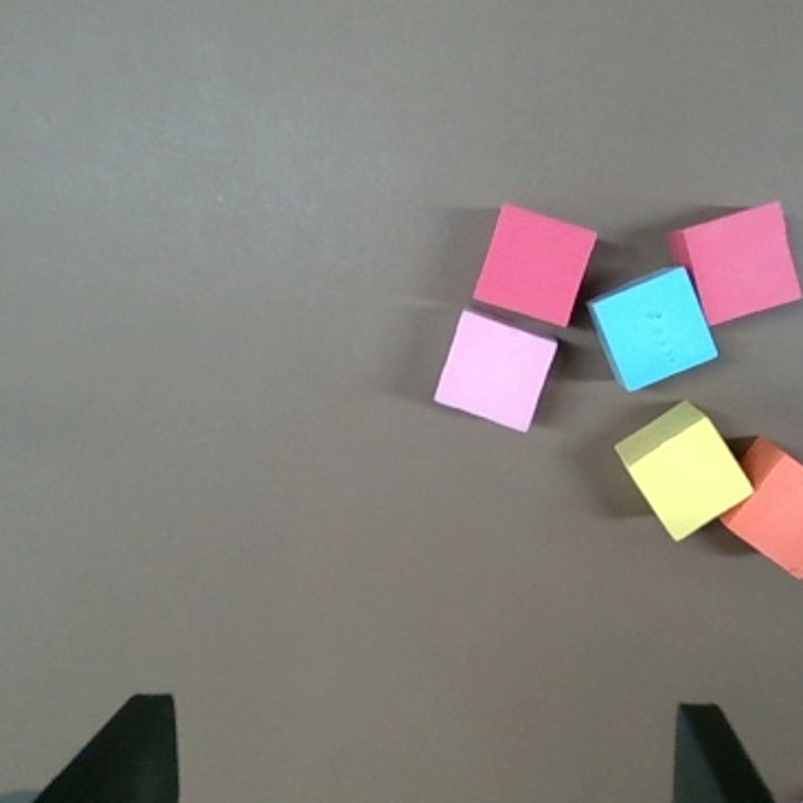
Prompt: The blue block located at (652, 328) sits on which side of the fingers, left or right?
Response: Right.

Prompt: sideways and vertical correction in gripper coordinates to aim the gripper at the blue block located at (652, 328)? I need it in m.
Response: 0.114 metres right; 0.091 metres up.

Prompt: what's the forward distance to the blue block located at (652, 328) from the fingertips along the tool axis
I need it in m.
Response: 0.361 metres.

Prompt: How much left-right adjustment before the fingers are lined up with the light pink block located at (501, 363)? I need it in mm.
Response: 22 millimetres right.

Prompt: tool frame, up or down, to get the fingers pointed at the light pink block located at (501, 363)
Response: Up.

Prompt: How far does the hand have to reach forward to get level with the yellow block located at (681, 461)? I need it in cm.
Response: 36.8 centimetres.

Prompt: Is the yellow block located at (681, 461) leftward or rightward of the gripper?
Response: Right.

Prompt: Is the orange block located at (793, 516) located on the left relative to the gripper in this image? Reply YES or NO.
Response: NO.

